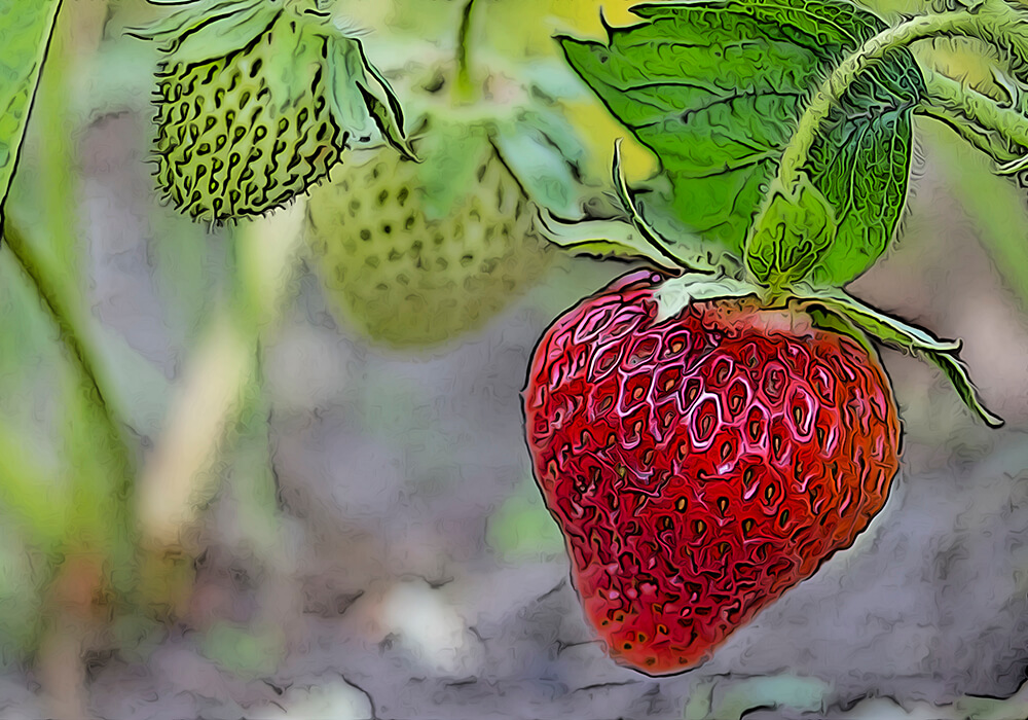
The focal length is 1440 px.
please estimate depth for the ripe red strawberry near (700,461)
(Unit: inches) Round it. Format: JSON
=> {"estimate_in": 5}
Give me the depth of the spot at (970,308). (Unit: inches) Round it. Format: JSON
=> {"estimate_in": 6}
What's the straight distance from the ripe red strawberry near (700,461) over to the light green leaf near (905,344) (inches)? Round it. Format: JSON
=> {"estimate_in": 1}
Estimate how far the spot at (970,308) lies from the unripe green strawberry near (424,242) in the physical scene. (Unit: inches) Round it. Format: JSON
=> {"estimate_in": 2}
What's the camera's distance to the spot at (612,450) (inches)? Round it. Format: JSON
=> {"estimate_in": 5}
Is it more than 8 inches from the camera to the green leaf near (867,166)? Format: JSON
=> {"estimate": false}
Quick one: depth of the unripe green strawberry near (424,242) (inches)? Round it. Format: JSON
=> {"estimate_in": 5}
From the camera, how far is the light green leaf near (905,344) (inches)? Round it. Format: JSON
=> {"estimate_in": 5}
